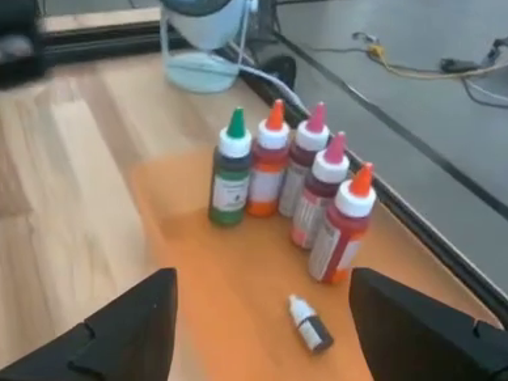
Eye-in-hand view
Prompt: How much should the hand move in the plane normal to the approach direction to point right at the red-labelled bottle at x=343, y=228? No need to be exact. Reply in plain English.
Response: The alignment correction needed for the red-labelled bottle at x=343, y=228 in the gripper's own frame is 8 cm to the right and 7 cm down.

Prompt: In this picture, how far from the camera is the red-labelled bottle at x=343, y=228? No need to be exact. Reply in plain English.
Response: In camera coordinates, the red-labelled bottle at x=343, y=228 has a depth of 32 cm.

